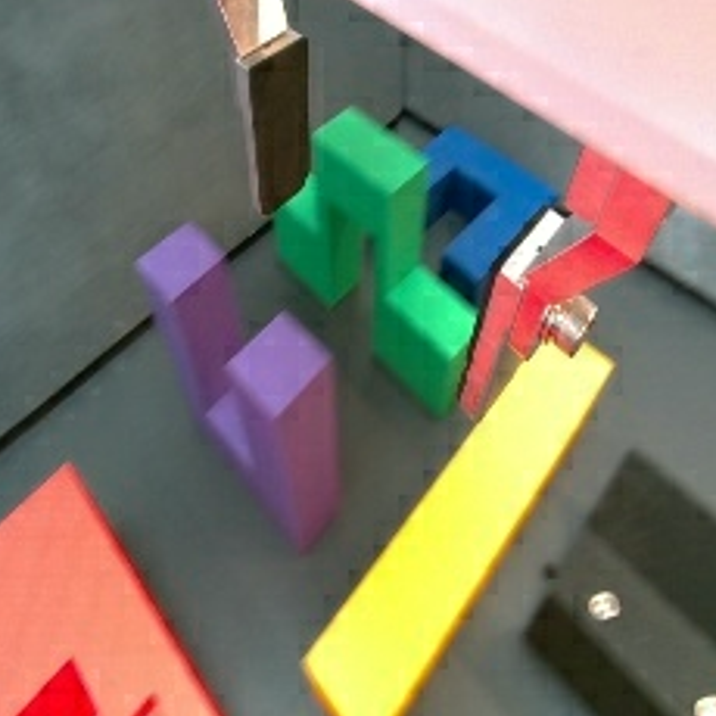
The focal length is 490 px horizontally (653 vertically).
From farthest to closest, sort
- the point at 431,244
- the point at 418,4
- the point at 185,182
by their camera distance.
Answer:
1. the point at 431,244
2. the point at 185,182
3. the point at 418,4

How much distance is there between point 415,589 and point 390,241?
13.6cm

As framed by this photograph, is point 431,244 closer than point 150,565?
No

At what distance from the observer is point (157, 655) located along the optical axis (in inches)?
7.17

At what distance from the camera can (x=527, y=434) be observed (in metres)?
0.253

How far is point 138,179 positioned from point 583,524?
32.3cm

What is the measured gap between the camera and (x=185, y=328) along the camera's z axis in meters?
0.224

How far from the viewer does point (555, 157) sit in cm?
39.4

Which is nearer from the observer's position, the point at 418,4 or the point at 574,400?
the point at 418,4

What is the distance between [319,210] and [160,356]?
0.131 meters

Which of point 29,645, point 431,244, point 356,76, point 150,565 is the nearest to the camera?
point 29,645

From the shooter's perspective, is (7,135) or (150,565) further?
(7,135)

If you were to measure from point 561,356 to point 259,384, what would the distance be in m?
0.177

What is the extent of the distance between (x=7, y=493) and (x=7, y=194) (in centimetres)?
13.5

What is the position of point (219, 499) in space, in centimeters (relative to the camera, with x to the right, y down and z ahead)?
(-7.9, 6.1, 27.4)

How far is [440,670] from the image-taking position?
23.1cm

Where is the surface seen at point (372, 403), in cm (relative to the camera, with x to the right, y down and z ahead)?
(0.9, 2.1, 30.7)

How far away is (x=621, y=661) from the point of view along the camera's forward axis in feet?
0.621

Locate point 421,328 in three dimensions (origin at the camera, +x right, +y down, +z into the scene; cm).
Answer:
(3.6, -1.2, 27.7)

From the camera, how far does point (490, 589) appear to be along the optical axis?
250mm

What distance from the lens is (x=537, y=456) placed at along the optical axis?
246 mm

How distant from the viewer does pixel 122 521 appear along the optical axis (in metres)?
0.267

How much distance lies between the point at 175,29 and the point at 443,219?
22.4 cm
